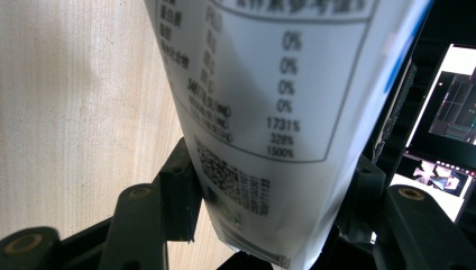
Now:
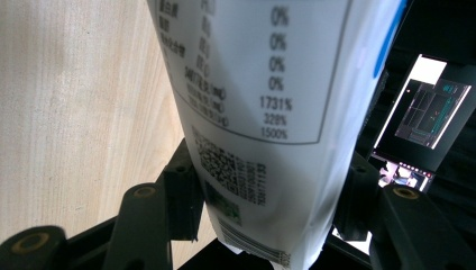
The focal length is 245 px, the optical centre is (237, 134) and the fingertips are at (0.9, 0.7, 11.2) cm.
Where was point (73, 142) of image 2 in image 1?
[102, 149]
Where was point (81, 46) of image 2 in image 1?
[106, 56]
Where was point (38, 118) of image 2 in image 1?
[70, 127]
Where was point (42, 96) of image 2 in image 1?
[72, 105]
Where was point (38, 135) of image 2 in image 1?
[70, 144]
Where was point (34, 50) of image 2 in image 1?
[64, 62]
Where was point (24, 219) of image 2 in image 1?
[60, 225]
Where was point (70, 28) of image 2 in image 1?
[95, 40]
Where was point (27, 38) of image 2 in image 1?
[58, 52]
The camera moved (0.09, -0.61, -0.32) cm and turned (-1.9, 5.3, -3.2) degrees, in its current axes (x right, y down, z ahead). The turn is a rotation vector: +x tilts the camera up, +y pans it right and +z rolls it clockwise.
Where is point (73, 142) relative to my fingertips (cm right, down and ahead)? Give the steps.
Same point in image 1: (102, 149)
Lens distortion: small
Corrected for the turn = (102, 149) rotated by (1.9, -5.3, 3.2) degrees = (70, 133)
Shift in y = 133 - 142 = -9 px, too small to triangulate
Depth by eye ≈ 17.6 cm
Right of the camera = (x - centre x) × depth / focal length = (73 - 237) × 17.6 / 245 = -11.8 cm
Down from the camera = (y - centre y) × depth / focal length = (142 - 134) × 17.6 / 245 = 0.6 cm
Offset = (right, down, depth) - fingertips = (-11.8, 0.6, 17.6) - (0.9, 0.7, 11.2) = (-12.7, -0.1, 6.4) cm
Between the fingers? no
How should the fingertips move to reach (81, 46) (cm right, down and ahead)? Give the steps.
Same point in image 1: (106, 56)
Lens distortion: small
Corrected for the turn = (106, 56) rotated by (1.9, -5.3, 3.2) degrees = (79, 34)
Shift in y = 34 - 46 = -12 px
Pixels from centre = 34 - 134 = -100 px
Depth = (focal length × move down - pixels from centre × move ahead) / shift = (245 × (-0.61) - (-100) × (-0.32)) / (-12) = (-149.45 - 32) / (-12) = -181.45 / (-12) = 15.1 cm
Right of the camera = (x - centre x) × depth / focal length = (81 - 237) × 15.1 / 245 = -9.6 cm
Down from the camera = (y - centre y) × depth / focal length = (46 - 134) × 15.1 / 245 = -5.4 cm
Offset = (right, down, depth) - fingertips = (-9.6, -5.4, 15.1) - (0.9, 0.7, 11.2) = (-10.5, -6.1, 3.9) cm
Between the fingers? no
